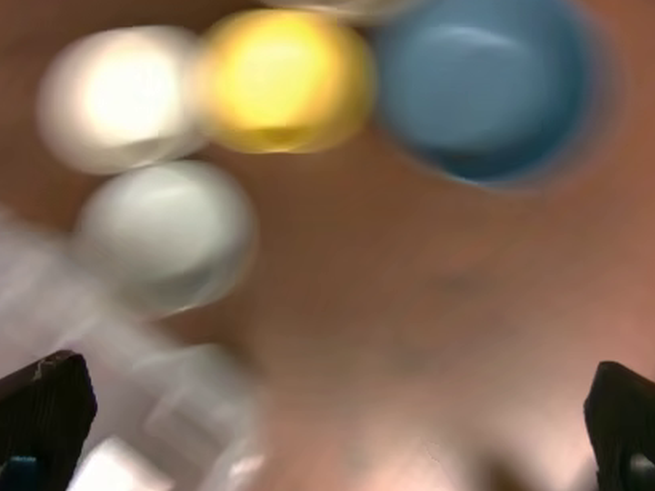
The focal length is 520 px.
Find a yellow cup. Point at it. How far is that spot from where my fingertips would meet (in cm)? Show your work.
Where the fingertips would meet: pixel (331, 401), depth ≈ 9.5 cm
Yellow cup: pixel (285, 66), depth ≈ 45.4 cm
Ahead = object depth - fingertip depth = 45.4 - 9.5 = 35.9 cm
Right of the fingertips ≈ -4.1 cm
Down from the fingertips ≈ -16.1 cm
Total distance = √(ahead² + right² + down²) = √(35.9² + (-4.1)² + (-16.1)²) = 39.6 cm
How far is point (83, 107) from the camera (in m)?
0.464
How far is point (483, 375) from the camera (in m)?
0.421
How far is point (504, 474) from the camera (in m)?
0.413
